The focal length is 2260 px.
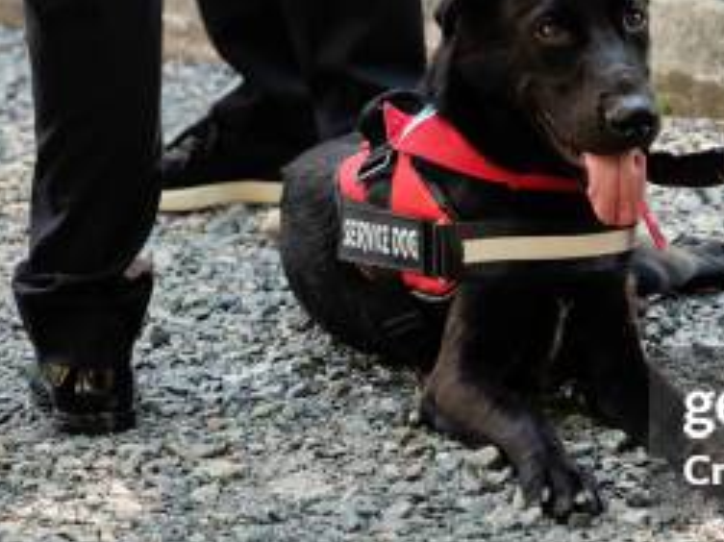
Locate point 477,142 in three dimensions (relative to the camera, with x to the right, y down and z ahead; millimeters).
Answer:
(172, -192, 3360)

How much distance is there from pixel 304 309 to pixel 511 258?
0.77 metres

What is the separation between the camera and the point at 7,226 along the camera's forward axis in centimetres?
474

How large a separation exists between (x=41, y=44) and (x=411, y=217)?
591mm

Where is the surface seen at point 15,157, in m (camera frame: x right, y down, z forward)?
(-0.81, -0.27, 5.35)

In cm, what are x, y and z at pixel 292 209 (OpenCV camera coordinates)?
(-12, -11, 391)

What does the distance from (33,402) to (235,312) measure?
1.97 feet

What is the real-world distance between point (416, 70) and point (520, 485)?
1474 millimetres

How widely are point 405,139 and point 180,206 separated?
4.49 feet

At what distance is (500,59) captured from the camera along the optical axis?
10.8 ft

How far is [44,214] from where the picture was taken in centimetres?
330

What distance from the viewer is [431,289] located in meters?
3.44

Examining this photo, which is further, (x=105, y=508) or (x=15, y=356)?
(x=15, y=356)

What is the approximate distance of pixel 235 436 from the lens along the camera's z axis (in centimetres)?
339

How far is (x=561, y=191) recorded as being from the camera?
3.31m

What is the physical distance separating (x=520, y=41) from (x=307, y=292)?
2.44ft

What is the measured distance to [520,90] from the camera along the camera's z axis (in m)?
3.26

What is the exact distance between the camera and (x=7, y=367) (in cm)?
376

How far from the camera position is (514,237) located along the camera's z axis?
3.27 m

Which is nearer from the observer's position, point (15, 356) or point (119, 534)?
point (119, 534)
